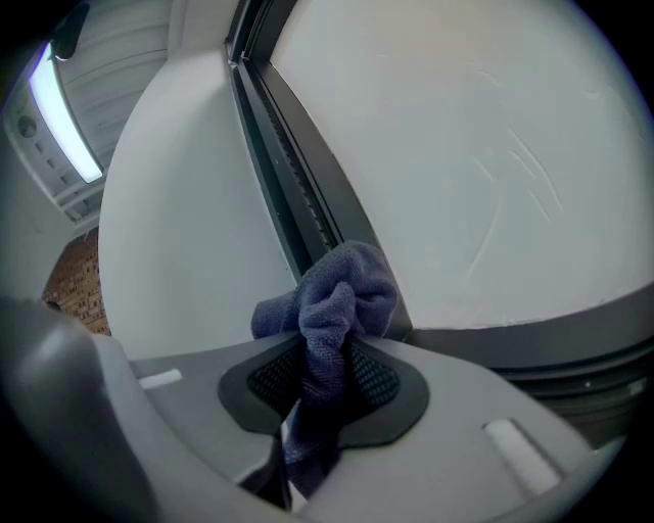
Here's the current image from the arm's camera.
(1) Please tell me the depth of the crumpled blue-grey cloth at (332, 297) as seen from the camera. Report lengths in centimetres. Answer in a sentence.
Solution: Measured from the camera, the crumpled blue-grey cloth at (332, 297) is 9.8 cm away.
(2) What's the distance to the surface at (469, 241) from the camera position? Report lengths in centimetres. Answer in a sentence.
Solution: Judging by eye, the surface at (469, 241) is 11.5 cm from the camera.
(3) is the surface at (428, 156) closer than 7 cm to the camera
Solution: no
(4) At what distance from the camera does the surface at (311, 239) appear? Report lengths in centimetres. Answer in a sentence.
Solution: In camera coordinates, the surface at (311, 239) has a depth of 16.2 cm.
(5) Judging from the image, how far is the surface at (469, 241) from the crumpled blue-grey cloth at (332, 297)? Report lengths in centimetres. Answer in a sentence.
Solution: The distance from the surface at (469, 241) to the crumpled blue-grey cloth at (332, 297) is 13.8 cm.
